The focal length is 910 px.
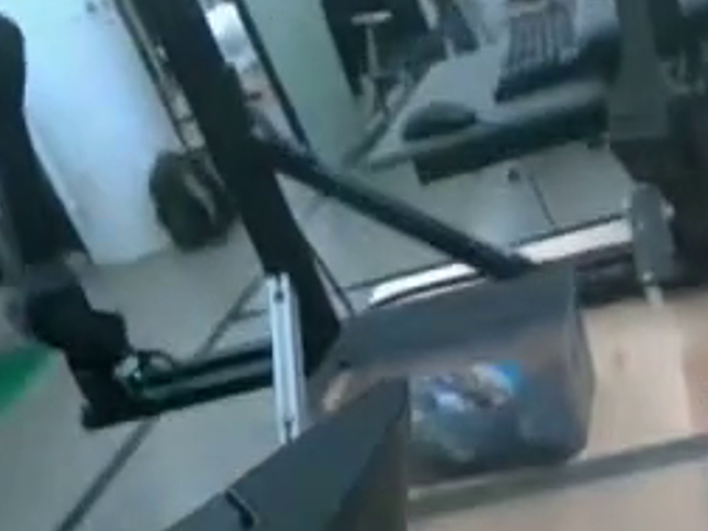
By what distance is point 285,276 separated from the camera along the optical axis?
32.70 inches

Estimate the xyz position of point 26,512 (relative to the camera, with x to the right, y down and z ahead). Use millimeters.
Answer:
(-937, 720, 2800)

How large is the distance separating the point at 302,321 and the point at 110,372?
23.0 centimetres

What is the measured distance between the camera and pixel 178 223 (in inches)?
179.19

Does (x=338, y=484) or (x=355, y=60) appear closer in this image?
(x=338, y=484)

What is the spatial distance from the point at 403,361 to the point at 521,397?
0.139m

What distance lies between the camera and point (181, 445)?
280.2 centimetres

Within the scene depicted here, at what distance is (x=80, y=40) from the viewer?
4.361 meters

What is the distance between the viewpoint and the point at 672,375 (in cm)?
64.6

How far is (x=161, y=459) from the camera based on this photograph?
9.099 ft

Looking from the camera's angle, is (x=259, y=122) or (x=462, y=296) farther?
(x=259, y=122)

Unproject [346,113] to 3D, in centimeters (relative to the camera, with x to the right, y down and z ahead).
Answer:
(-1.8, -75.0, 454.8)

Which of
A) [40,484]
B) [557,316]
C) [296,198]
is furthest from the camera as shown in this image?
[40,484]

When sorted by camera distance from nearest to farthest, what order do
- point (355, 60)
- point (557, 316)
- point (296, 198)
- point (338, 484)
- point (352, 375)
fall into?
point (338, 484), point (557, 316), point (352, 375), point (296, 198), point (355, 60)

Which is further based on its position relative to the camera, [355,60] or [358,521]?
[355,60]

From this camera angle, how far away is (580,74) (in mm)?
1259

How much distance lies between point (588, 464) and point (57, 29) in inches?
164.01

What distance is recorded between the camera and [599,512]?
54.6 centimetres

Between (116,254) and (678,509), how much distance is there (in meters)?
4.266

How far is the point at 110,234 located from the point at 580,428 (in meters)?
4.160

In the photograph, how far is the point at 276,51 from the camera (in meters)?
4.299

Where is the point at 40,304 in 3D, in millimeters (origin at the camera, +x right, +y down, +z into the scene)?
(-290, 37, 905)

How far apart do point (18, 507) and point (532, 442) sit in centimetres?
258.3
